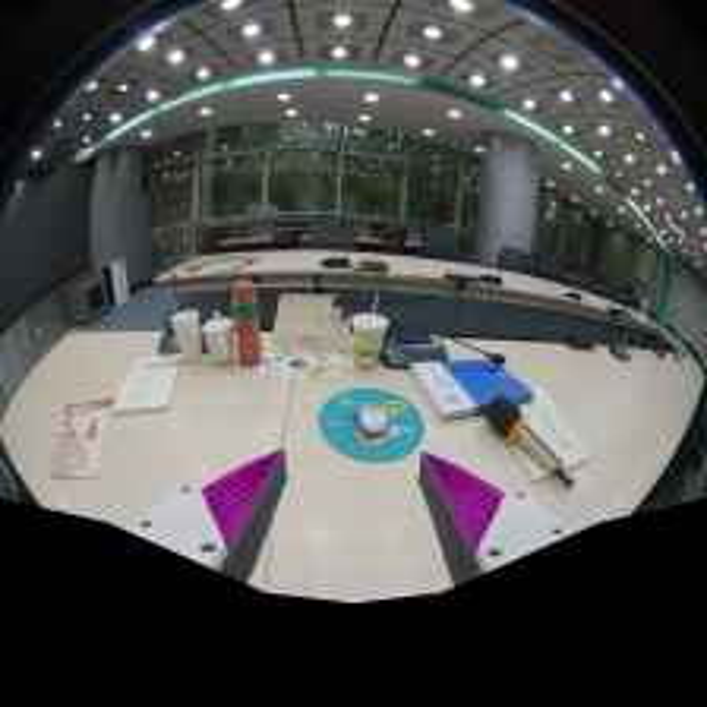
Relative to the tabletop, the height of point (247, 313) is 15 centimeters.
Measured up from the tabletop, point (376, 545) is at 0 centimeters.
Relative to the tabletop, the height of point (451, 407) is 3 centimeters.
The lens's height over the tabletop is 39 centimeters.
